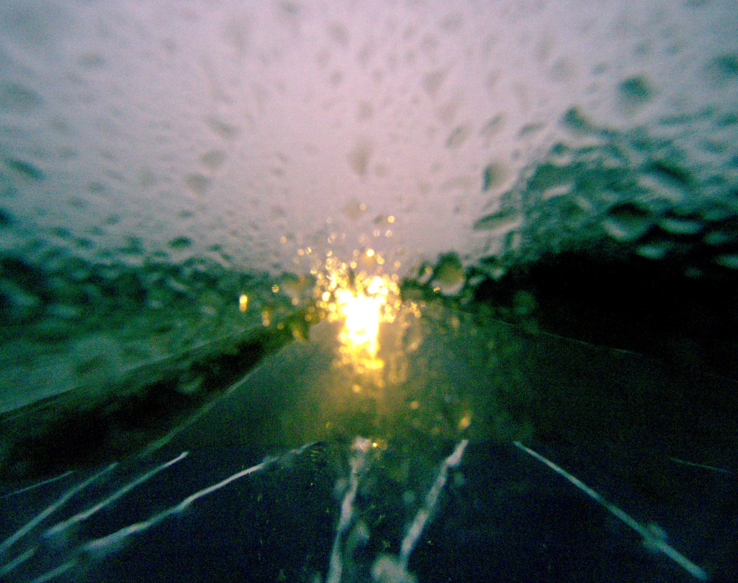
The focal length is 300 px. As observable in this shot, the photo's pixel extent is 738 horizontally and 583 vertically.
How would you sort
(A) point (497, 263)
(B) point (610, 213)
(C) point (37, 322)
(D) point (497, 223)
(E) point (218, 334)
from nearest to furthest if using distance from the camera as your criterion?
1. (B) point (610, 213)
2. (D) point (497, 223)
3. (A) point (497, 263)
4. (E) point (218, 334)
5. (C) point (37, 322)

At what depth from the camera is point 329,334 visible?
10.9m

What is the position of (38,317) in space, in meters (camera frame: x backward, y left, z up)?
(-64.99, 72.84, -5.76)

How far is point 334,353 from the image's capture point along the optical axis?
25.1 feet

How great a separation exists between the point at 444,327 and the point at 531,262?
635 inches

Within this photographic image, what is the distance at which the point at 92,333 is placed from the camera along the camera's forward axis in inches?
1298

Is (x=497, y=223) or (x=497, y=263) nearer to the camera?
(x=497, y=223)

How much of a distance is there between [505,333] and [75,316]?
86.6 meters

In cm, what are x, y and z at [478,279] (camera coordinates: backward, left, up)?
(-3016, -1107, 119)

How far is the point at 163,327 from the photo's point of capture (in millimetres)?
37082

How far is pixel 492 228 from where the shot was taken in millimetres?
22417

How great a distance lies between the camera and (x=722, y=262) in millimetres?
8486

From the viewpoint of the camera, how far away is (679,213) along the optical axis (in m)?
10.9

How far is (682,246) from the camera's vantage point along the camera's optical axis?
35.2 feet

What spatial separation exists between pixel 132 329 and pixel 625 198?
4766cm

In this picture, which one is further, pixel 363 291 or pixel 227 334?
pixel 227 334

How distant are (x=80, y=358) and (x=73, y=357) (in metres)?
0.73

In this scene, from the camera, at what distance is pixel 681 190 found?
648 inches

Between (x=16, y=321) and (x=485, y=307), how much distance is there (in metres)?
81.5

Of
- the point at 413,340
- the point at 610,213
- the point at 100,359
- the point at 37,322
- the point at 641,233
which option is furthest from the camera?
the point at 37,322

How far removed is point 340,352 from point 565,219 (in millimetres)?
19765

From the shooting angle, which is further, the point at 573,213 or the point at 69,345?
the point at 69,345

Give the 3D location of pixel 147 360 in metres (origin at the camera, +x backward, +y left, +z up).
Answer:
(-19.44, 14.51, -4.53)
